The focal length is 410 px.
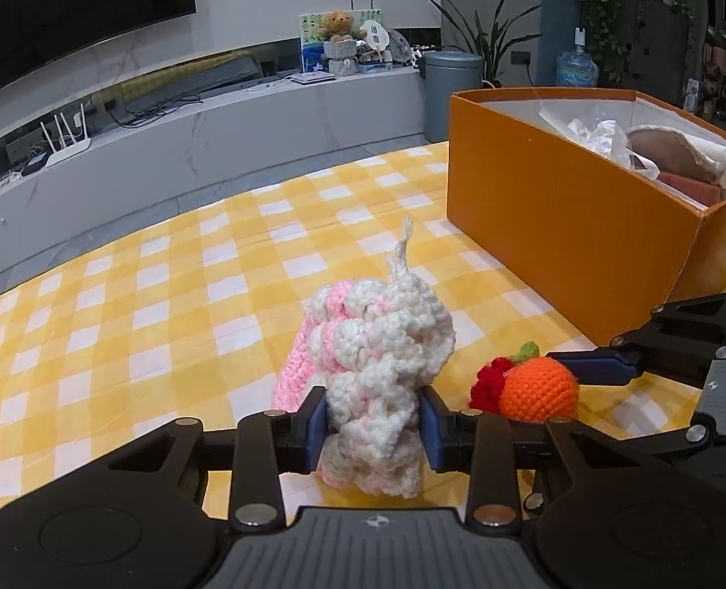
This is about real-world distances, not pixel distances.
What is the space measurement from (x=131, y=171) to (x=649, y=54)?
3.102 meters

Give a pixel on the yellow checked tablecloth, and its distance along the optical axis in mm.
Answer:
[104,318], 276 mm

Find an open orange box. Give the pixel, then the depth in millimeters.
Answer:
(566, 220), 222 millimeters

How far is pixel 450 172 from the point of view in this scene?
1.048ft

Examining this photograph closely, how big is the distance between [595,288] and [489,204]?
106 millimetres

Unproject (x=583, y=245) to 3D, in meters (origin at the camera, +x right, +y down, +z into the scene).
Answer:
(0.130, -0.030, 0.214)

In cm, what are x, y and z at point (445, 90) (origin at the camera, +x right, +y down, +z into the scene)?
(32.2, -81.4, 145.3)

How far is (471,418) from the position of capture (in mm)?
110

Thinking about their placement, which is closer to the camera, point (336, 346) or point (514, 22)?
point (336, 346)

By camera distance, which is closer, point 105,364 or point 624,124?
point 105,364

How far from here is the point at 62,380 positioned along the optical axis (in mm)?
228

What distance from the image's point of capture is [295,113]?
143.6 cm

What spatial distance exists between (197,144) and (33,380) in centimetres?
131.6

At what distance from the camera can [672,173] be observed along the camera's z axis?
305 mm

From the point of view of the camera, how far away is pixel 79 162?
1.139 meters

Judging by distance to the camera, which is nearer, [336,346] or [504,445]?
[504,445]

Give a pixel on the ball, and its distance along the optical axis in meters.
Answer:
[539, 391], 0.167 meters

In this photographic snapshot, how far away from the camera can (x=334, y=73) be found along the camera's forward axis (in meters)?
1.520

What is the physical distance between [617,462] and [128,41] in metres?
1.768

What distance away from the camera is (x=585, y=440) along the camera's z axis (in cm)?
8.5
